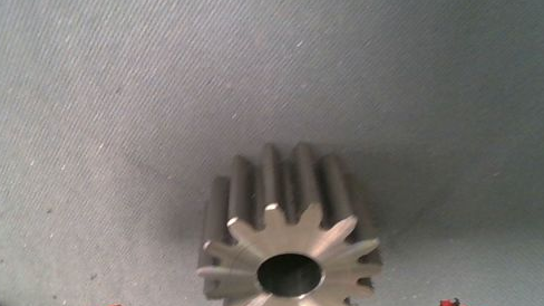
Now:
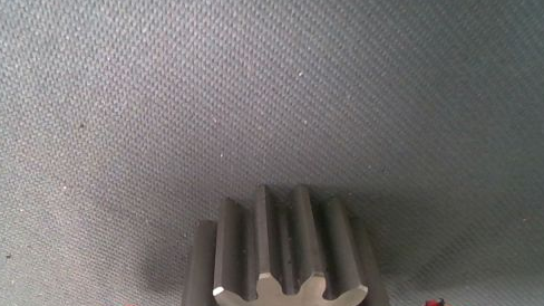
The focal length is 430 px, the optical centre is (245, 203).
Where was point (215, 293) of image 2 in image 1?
[230, 224]
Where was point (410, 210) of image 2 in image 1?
[396, 166]
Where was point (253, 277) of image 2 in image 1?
[261, 211]
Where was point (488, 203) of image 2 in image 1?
[464, 160]
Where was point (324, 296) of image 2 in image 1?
[321, 226]
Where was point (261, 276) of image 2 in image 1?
[268, 207]
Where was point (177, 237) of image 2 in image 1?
[195, 192]
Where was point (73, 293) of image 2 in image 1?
[102, 247]
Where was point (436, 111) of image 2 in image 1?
[413, 75]
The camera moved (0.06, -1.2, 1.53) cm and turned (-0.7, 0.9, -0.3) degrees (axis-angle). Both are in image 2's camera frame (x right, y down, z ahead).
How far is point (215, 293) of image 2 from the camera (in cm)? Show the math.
In image 1: (230, 224)
Lens distortion: small
Corrected for the turn = (230, 224) rotated by (0.7, -0.9, 0.3) degrees = (223, 219)
Disparity in y = 219 − 293 = -74 px
Pixels from centre = 219 − 203 = 16 px
Depth = (focal length × move down − pixels from centre × move ahead) / disparity = (430 × (-1.2) − 16 × 1.53) / (-74) = (-516 − 24.48) / (-74) = -540.48 / (-74) = 7.3 cm
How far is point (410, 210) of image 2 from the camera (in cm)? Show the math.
In image 1: (396, 166)
Lens distortion: small
Corrected for the turn = (396, 166) rotated by (0.7, -0.9, 0.3) degrees = (389, 162)
Disparity in y = 162 − 210 = -48 px
Pixels from centre = 162 − 203 = -41 px
Depth = (focal length × move down − pixels from centre × move ahead) / disparity = (430 × (-1.2) − (-41) × 1.53) / (-48) = (-516 − (-62.73)) / (-48) = -453.27 / (-48) = 9.4 cm
